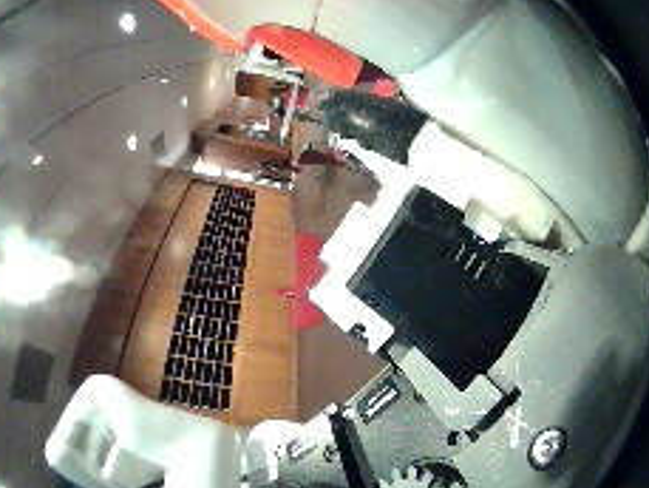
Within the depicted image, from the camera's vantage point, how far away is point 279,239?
3523 mm

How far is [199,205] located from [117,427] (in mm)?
3720

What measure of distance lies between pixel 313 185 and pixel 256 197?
120.1cm

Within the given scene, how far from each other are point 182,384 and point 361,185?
2894mm

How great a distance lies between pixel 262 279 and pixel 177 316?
1.30 meters

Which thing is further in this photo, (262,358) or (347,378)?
(262,358)

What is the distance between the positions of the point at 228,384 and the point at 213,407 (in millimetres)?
322

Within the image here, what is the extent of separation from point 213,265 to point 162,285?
0.78 meters

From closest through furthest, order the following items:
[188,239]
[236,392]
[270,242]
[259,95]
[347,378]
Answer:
[347,378] < [236,392] < [188,239] < [270,242] < [259,95]

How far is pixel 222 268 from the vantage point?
2828 millimetres

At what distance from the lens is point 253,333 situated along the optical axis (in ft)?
8.28

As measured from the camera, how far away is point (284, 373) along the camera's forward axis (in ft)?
7.88

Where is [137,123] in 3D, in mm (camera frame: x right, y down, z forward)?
(-2088, -1527, 1710)

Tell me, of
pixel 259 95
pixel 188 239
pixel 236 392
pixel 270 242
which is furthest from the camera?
pixel 259 95

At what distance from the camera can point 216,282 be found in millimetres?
2674

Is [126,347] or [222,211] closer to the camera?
[126,347]

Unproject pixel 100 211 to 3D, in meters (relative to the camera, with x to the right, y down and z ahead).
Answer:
(-2.408, -0.439, 1.523)

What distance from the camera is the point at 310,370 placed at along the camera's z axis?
7.116ft

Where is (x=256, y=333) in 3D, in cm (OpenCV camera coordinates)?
(-85.5, 117.2, 254.2)

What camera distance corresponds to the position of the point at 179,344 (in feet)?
6.54

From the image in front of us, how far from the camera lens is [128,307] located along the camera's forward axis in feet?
5.96

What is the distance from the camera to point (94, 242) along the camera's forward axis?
1.52m

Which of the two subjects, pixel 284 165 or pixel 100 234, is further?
pixel 284 165
